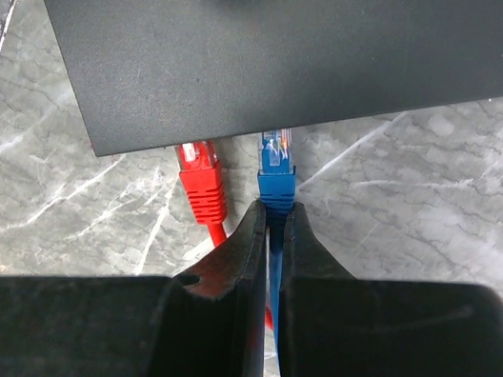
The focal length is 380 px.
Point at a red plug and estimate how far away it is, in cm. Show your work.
Position in the image: (200, 166)
Endpoints: (187, 196), (224, 191)
Size in pixels = sqrt((224 - 187)^2 + (196 - 191)^2) = 37 px
True size: about 1.4 cm
Distance = focal length * true size / size in pixels = 380 * 1.4 / 37 = 14.4 cm
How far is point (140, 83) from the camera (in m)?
0.11
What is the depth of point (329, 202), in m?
0.15
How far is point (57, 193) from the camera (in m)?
0.15
